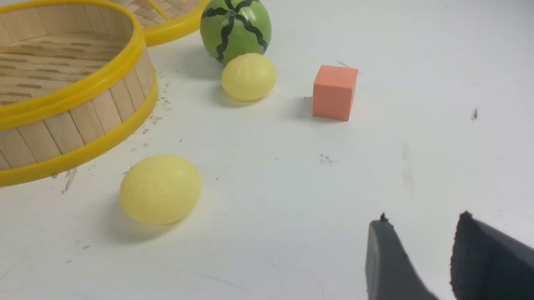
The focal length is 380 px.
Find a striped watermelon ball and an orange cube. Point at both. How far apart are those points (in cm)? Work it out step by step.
Striped watermelon ball: pixel (236, 28), depth ≈ 36.7 cm
Orange cube: pixel (335, 92), depth ≈ 32.6 cm
Offset in the image plane ≈ 11.2 cm
Depth offset = 36.7 − 32.6 = 4.1 cm
Distance = √(offset in the image plane² + depth offset²) = √(11.2² + 4.1²) = 11.9 cm
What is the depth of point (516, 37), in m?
0.441
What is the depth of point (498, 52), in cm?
41.8
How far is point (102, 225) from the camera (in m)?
0.272
